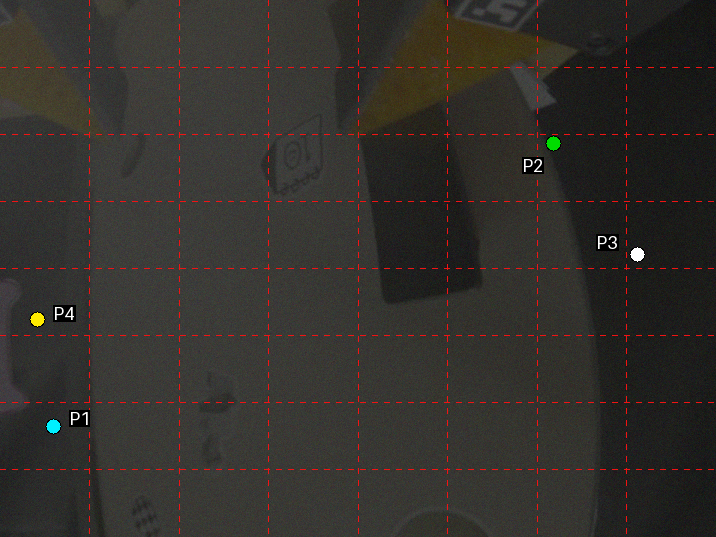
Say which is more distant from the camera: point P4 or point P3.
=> point P3
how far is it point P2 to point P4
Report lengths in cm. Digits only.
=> 129.3
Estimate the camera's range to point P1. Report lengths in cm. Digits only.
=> 73.4
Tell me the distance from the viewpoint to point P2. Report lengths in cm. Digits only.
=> 111.3
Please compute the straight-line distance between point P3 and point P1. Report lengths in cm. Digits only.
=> 131.7
